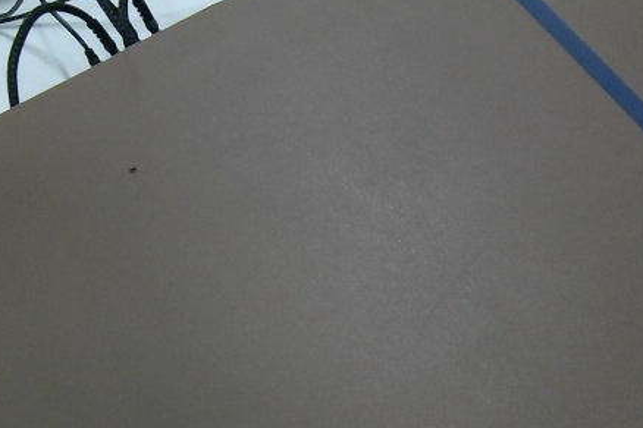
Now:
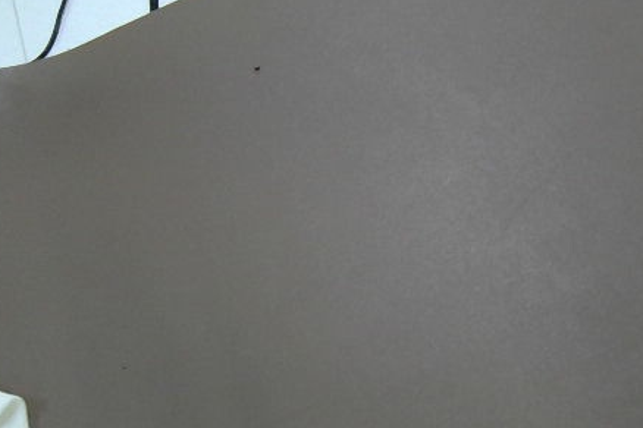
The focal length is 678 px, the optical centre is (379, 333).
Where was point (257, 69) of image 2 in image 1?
[133, 170]
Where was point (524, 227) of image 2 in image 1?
[440, 336]
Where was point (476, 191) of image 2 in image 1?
[384, 297]
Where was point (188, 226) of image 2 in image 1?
[65, 359]
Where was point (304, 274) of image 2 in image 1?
[202, 408]
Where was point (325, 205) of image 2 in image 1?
[220, 324]
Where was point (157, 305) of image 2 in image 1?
out of view
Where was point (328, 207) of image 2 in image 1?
[223, 326]
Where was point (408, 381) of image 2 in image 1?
out of view
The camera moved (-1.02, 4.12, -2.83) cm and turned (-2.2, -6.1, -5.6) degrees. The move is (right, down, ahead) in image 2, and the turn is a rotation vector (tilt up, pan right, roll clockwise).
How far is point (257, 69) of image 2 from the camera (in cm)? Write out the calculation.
Match in image 1: (133, 170)
Lens distortion: small
Without the rotation = (133, 170) rotated by (2.2, 6.1, 5.6) degrees = (227, 128)
Parallax in y = 128 - 69 = 59 px
Pixels from centre = 128 - 333 = -205 px
Depth = (focal length * move down - pixels from centre * move ahead) / parallax = (678 * 4.12 - (-205) * (-2.83)) / 59 = (2793.36 - 580.15) / 59 = 2213.21 / 59 = 37.5 cm
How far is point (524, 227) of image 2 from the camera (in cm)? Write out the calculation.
Match in image 1: (440, 336)
Lens distortion: small
Without the rotation = (440, 336) rotated by (2.2, 6.1, 5.6) degrees = (514, 319)
Parallax in y = 319 - 227 = 92 px
Pixels from centre = 319 - 333 = -14 px
Depth = (focal length * move down - pixels from centre * move ahead) / parallax = (678 * 4.12 - (-14) * (-2.83)) / 92 = (2793.36 - 39.62) / 92 = 2753.74 / 92 = 29.9 cm
